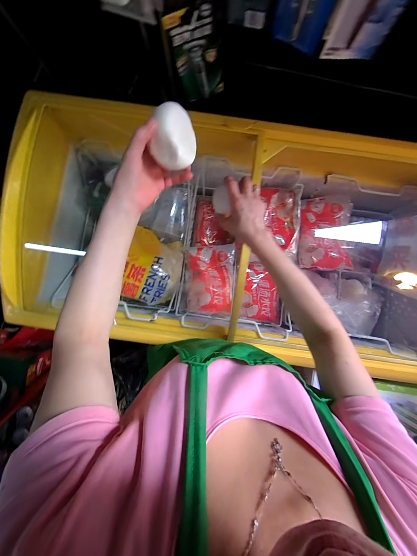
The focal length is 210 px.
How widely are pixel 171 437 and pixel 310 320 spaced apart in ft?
0.874

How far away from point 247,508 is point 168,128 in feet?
1.311

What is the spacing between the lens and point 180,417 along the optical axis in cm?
20.1

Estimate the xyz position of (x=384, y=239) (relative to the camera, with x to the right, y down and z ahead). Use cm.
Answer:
(106.4, -23.4, 124.4)

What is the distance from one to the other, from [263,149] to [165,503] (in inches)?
24.68

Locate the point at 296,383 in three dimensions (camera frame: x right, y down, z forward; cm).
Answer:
(11.0, 13.1, 25.6)

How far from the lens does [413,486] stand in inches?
6.73

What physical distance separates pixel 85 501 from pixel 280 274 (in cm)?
35.7

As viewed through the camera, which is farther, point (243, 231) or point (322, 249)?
point (322, 249)

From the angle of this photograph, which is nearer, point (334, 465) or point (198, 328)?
point (334, 465)

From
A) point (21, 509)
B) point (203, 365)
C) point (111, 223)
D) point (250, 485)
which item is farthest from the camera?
point (111, 223)

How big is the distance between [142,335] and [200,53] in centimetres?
66.9

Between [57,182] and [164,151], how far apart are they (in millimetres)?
478

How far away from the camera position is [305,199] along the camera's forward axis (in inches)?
27.75

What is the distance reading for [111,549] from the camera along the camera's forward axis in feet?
0.404

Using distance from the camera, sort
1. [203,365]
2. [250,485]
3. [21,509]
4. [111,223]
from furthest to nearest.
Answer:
[111,223] > [203,365] > [250,485] > [21,509]

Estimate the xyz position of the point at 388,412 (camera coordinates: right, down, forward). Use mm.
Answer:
(202, 152, 232)

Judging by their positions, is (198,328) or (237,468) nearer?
(237,468)

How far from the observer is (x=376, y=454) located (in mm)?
195

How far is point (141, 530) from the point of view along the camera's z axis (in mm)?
133

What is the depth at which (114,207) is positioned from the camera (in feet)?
0.978

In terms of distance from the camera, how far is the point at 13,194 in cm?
48.9

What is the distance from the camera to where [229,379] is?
251 mm
